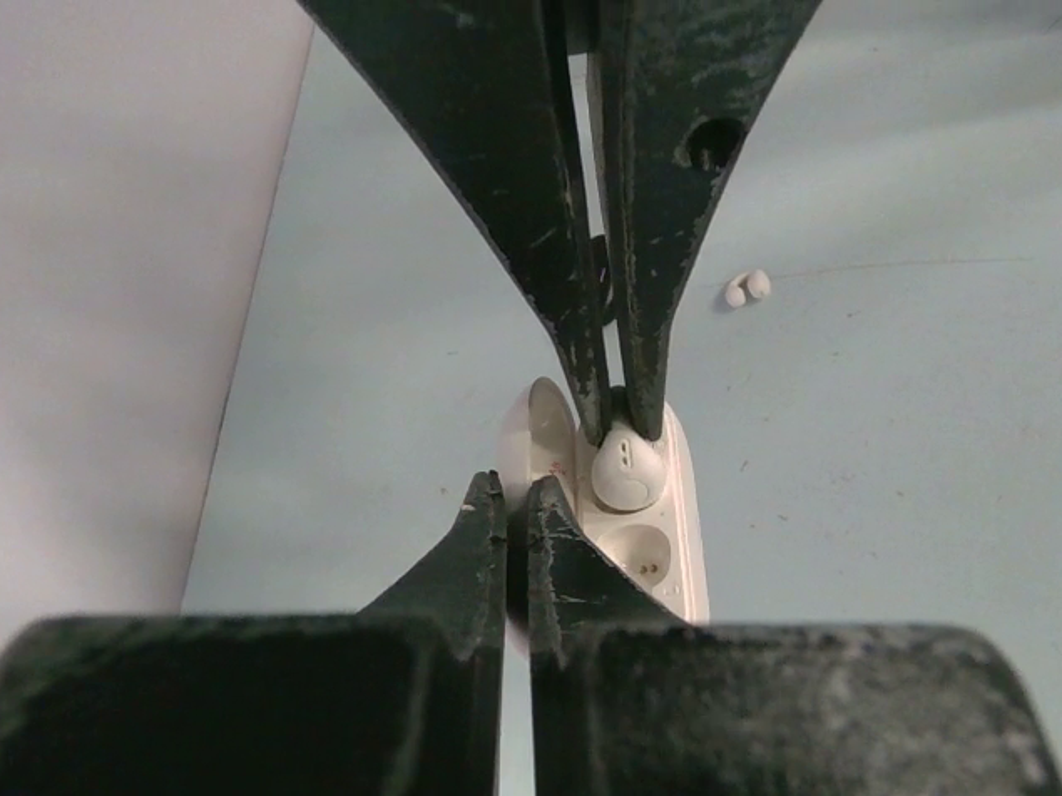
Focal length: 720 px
Looking at the white earbud @ [628, 467], how wide is it, in m?
=> 0.016
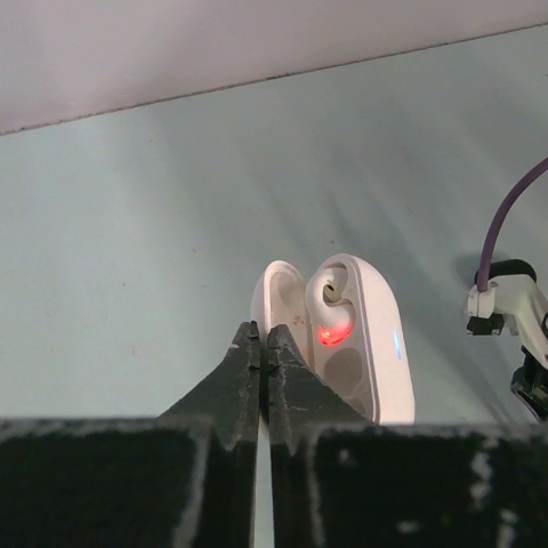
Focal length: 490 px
Looking at the curled white earbud @ [331, 307], how wide is it, in m?
=> 0.012
